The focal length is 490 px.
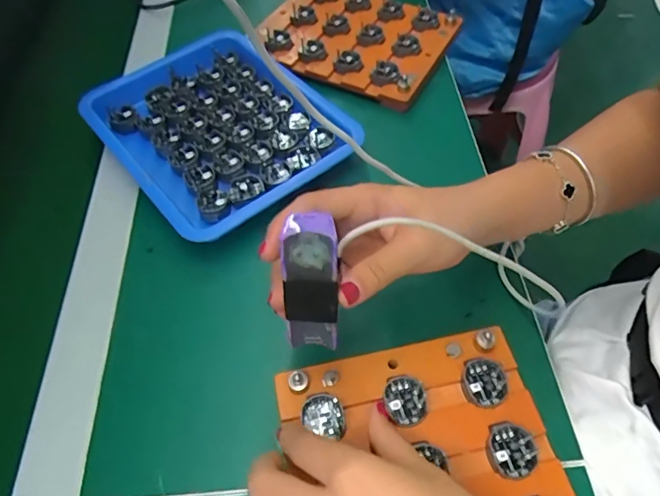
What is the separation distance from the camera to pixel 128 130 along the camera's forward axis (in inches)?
17.64

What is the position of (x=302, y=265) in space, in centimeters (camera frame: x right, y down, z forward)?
(-1.3, 0.9, 24.0)

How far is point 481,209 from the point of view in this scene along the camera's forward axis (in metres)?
0.293

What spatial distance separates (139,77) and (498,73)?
24.00 inches

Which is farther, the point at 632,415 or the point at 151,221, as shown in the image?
the point at 151,221

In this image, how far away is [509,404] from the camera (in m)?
0.294

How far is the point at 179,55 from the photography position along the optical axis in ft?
1.537

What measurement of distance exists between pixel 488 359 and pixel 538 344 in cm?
4.6

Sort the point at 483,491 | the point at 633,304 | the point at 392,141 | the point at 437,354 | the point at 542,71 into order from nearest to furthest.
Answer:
the point at 483,491 → the point at 437,354 → the point at 633,304 → the point at 392,141 → the point at 542,71

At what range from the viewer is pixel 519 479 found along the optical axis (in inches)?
10.61

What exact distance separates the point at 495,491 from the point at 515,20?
73.6cm

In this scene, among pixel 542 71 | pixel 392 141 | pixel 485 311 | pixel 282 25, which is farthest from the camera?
pixel 542 71

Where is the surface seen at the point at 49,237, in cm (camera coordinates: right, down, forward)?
(-68.8, -2.5, 120.9)

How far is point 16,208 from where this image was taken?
1.097 m

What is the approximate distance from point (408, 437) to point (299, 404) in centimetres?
6.6

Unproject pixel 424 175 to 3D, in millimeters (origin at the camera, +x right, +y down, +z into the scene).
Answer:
(88, -68, 463)

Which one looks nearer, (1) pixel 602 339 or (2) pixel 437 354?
(2) pixel 437 354

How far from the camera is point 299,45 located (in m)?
0.502

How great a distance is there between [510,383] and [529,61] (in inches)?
27.02

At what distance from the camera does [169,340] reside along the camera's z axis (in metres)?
0.349

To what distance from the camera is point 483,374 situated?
0.302 meters

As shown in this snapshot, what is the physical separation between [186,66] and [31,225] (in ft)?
2.928
